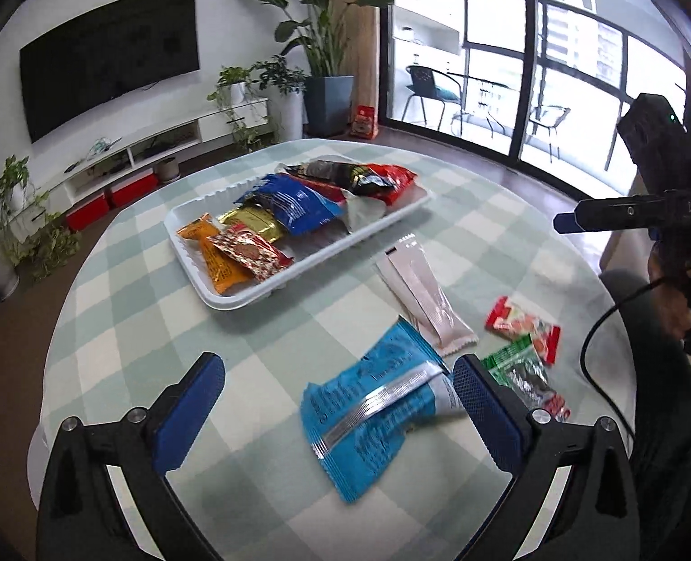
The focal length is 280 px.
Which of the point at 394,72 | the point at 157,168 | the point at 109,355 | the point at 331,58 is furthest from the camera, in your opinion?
the point at 394,72

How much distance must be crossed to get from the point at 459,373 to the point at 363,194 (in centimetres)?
21.4

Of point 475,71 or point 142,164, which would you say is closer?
point 142,164

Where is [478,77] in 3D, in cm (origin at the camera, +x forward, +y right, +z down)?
(249.1, 168.6, -252.6)

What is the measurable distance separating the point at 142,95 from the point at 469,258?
2195 mm

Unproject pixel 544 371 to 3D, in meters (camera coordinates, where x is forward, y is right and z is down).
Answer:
(0.157, 0.145, 0.066)

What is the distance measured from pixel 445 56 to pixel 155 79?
3.17 meters

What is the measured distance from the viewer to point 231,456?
0.13 m

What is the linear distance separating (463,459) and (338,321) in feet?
0.45

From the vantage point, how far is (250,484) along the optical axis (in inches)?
4.79

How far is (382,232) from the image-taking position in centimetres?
29.7

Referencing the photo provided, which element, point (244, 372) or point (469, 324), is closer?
point (244, 372)

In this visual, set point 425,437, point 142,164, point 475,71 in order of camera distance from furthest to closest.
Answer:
point 475,71, point 142,164, point 425,437

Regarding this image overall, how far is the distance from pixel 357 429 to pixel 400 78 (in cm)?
306.3

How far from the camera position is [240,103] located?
1533 mm

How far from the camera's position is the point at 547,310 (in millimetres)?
217

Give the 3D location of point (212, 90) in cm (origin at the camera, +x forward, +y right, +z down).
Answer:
(156.0, -99.1, -143.6)

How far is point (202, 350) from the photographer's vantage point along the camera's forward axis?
18.7 cm

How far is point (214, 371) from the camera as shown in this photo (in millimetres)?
96

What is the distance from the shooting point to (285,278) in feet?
0.66

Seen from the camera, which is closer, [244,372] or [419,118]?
[244,372]

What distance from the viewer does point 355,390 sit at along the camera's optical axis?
13.5 cm

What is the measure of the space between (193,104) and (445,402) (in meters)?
2.29
